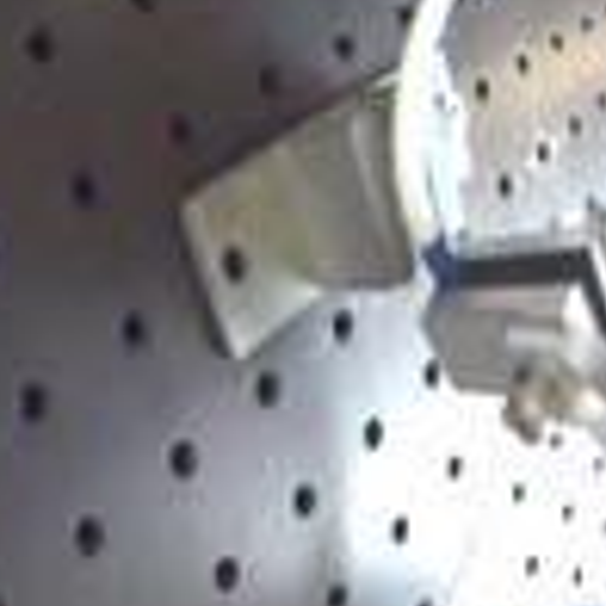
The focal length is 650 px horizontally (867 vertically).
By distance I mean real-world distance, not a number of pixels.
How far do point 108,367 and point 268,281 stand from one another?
4.0cm

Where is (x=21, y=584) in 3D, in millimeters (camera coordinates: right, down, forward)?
(-59, 44, 122)

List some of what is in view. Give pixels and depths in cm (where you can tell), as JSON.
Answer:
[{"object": "cable", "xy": [417, 71]}, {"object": "small metal bracket", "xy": [299, 219], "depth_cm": 15.6}]

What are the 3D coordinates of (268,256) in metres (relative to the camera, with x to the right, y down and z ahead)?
(-0.008, -0.008, 0.152)

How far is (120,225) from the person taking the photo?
0.441 feet

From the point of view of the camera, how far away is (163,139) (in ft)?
0.459

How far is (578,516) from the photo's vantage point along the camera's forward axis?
0.237 metres

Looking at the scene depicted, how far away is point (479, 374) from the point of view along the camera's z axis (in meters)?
0.129

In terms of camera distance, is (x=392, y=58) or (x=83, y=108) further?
(x=392, y=58)

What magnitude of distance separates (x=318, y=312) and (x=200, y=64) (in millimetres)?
54

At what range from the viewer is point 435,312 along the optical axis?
0.436ft

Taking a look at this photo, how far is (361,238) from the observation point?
0.141 m

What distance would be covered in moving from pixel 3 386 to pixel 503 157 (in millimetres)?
159

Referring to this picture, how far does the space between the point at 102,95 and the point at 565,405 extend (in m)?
0.102

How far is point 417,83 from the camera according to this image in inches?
5.30

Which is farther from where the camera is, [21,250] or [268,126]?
[268,126]

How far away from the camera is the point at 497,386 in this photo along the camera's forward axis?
12.6 cm

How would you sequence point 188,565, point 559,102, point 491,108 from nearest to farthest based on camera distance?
point 188,565 < point 491,108 < point 559,102
